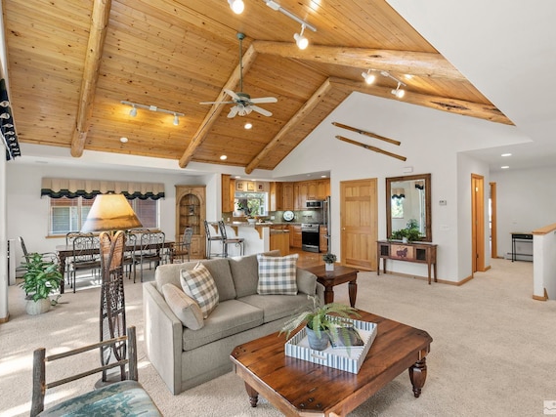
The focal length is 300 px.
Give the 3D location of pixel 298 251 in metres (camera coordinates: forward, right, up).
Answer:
(9.70, 0.69, -1.40)

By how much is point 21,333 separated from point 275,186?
7.64 meters

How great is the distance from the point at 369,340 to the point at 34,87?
5620 mm

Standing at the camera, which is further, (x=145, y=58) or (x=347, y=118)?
(x=347, y=118)

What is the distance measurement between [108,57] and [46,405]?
4308 mm

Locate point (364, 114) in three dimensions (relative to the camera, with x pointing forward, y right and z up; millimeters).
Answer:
(6438, 1918, 2055)

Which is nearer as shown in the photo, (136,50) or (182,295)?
(182,295)

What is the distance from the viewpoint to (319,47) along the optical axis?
405 cm

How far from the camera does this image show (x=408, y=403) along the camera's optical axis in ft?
6.93

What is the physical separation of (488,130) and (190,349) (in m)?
5.39

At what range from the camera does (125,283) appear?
19.0ft

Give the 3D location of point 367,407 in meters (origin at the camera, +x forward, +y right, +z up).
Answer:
(2.09, 0.64, -1.41)

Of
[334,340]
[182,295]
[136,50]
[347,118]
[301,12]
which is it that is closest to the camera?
[334,340]

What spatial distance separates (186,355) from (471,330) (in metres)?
3.10

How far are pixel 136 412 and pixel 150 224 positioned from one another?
296 inches

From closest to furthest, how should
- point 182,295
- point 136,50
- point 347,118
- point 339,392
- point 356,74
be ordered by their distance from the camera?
point 339,392, point 182,295, point 136,50, point 356,74, point 347,118

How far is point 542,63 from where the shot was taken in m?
2.10

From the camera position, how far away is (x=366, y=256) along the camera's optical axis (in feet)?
21.8

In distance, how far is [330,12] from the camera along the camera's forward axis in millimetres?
3218

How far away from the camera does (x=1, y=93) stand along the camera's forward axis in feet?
5.83

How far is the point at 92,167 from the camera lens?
23.6 feet

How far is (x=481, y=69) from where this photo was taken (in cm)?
229

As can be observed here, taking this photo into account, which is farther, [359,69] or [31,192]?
[31,192]
